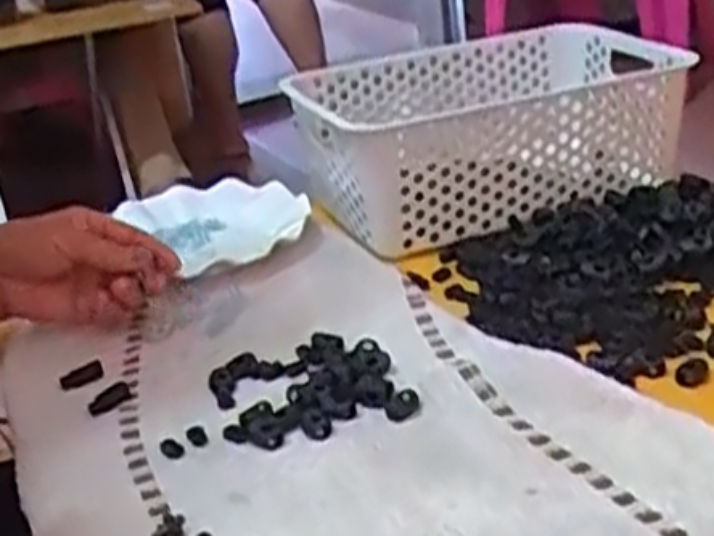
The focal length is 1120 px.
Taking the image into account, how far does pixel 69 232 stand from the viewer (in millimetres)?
721

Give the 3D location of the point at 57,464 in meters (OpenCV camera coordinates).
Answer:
(-0.174, 0.114, 0.653)

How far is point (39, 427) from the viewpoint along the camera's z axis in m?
0.722

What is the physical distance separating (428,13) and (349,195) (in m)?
1.975

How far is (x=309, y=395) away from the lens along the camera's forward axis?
0.670m

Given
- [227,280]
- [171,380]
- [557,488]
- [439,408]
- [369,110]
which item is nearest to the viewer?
[557,488]

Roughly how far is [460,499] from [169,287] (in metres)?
0.322

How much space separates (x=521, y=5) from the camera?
274.0cm

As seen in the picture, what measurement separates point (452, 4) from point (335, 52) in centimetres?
35.5

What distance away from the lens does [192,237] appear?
2.996 feet

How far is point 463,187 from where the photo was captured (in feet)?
2.797

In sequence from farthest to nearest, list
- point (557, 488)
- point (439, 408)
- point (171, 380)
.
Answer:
point (171, 380), point (439, 408), point (557, 488)

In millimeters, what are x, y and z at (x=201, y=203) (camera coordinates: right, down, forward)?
(-132, -55, 955)

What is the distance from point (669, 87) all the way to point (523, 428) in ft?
1.276

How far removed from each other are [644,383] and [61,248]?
1.214ft

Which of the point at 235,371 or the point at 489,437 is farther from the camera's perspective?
the point at 235,371

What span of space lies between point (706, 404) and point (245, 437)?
0.262 metres

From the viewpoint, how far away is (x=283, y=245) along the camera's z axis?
0.880 meters

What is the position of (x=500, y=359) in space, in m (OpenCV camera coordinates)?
(0.087, 0.055, 0.678)

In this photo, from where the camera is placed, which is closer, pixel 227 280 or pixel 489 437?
pixel 489 437

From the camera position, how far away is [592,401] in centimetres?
63.1

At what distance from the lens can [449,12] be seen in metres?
2.751

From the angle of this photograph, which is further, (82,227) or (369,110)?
(369,110)
